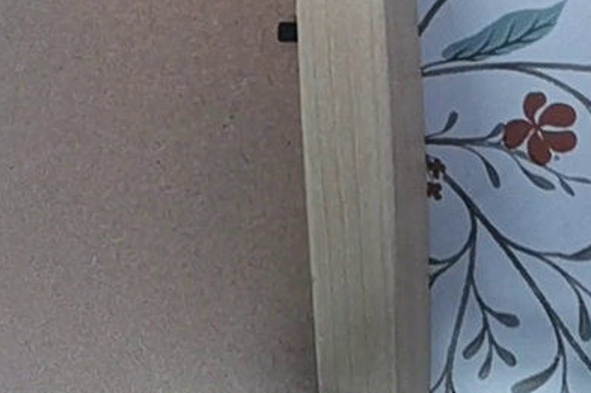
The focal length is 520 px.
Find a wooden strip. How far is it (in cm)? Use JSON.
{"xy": [362, 115], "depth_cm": 9.8}
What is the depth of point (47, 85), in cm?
14.7
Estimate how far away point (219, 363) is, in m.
0.138
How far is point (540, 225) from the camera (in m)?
0.107
